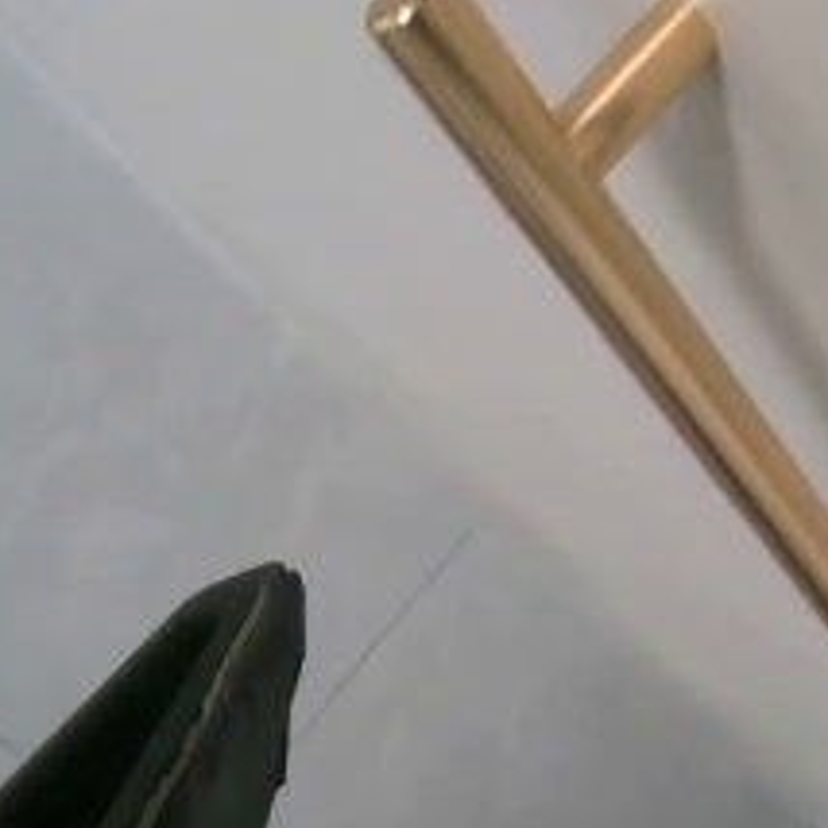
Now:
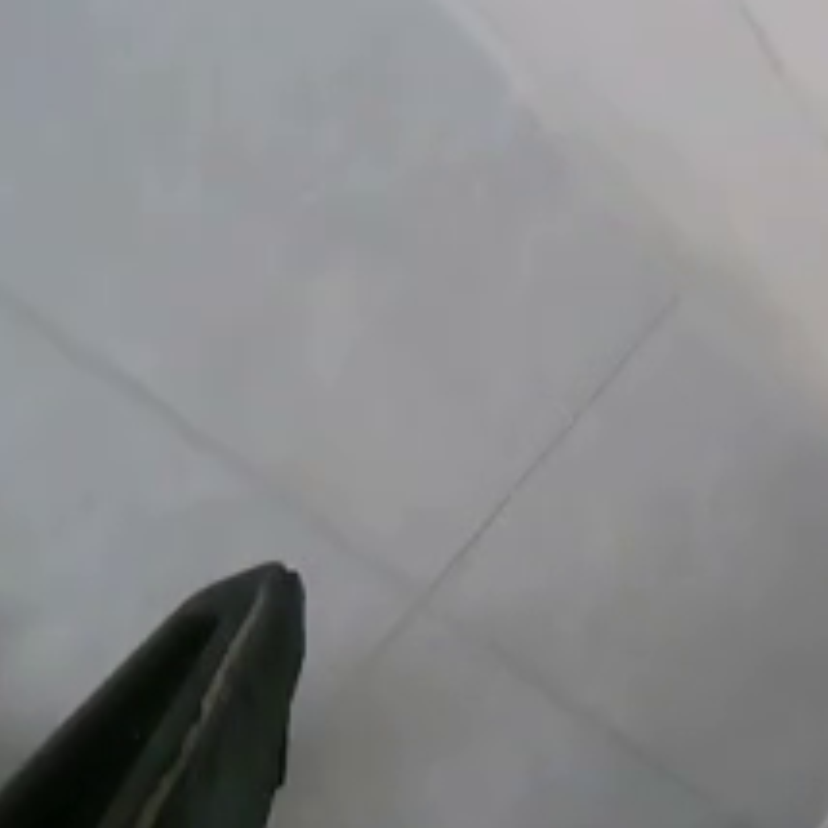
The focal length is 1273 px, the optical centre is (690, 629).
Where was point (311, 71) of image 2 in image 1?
[58, 325]
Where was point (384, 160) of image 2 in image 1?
[144, 411]
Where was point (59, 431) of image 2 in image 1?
out of view
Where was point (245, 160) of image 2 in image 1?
out of view
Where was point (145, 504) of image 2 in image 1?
out of view
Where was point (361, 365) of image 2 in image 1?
[121, 619]
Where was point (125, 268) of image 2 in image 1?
out of view
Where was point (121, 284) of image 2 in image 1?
out of view
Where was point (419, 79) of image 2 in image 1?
[182, 330]
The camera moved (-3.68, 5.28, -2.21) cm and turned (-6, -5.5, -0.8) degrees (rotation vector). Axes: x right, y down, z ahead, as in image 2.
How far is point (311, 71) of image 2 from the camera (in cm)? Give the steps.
Match in image 1: (58, 325)
Lens distortion: small
Corrected for the turn = (58, 325) rotated by (6, 5.5, 0.8) degrees = (192, 188)
Shift in x = 192 - 311 = -119 px
Pixels from centre = 192 - 690 = -498 px
Depth = (focal length · move right - pixels from centre · move ahead) / shift = (1273 · (-3.68) - (-498) · (-2.21)) / (-119) = (-4684.64 - 1100.58) / (-119) = -5785.22 / (-119) = 48.6 cm
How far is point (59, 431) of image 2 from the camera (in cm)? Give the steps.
Match in image 1: out of view, so can't triangulate
Estimated depth ≈ 49.9 cm
